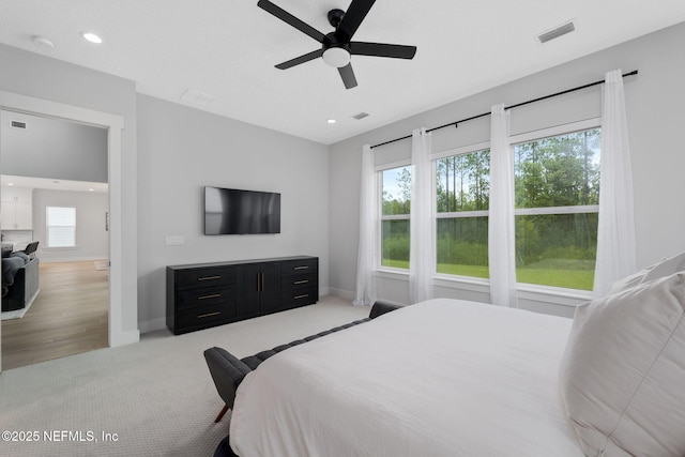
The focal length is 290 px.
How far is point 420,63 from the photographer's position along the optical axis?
2.93 meters

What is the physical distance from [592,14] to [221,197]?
14.5 feet

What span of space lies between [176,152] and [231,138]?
83cm

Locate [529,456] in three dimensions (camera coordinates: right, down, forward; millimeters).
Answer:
(475, 580, 729)

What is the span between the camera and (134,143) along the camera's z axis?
3236 mm

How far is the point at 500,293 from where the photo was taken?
325cm

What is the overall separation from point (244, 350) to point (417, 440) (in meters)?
2.59

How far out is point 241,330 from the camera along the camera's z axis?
3.60 meters

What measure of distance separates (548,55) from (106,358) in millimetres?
5254

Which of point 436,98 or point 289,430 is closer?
point 289,430

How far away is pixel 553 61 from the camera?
294 centimetres

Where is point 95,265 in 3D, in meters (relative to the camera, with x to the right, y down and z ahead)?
(-7.52, 1.14, 8.74)

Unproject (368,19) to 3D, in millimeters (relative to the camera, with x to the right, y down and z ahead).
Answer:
(212, -1686, 2316)

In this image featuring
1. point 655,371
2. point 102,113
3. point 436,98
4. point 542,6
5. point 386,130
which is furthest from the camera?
point 386,130

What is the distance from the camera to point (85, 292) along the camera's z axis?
5.30 m

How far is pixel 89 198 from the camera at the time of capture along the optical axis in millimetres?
10398

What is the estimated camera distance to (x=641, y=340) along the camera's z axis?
740mm

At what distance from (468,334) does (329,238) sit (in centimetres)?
419

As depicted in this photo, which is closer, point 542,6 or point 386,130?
point 542,6

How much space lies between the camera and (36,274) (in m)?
5.30

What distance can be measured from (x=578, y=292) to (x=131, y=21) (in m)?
4.76

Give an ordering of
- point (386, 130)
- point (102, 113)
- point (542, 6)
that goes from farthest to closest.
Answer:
point (386, 130)
point (102, 113)
point (542, 6)

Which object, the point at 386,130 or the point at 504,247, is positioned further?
the point at 386,130
